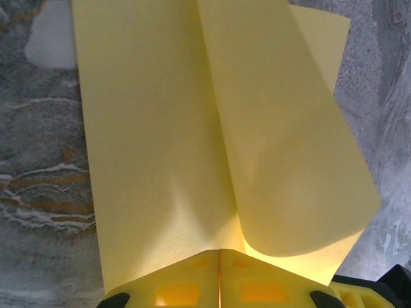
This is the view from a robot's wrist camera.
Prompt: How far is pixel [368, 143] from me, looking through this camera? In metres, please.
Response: Approximately 0.179 m

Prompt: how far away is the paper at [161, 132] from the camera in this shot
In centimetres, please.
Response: Approximately 7.0 cm

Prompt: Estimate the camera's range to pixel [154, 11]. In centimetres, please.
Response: Approximately 6.2 cm

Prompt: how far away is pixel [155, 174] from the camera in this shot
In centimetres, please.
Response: Approximately 7.2 cm

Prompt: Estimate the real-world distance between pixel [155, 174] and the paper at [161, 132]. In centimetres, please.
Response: Approximately 1.1 cm

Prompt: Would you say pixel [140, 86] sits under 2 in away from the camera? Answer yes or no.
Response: No

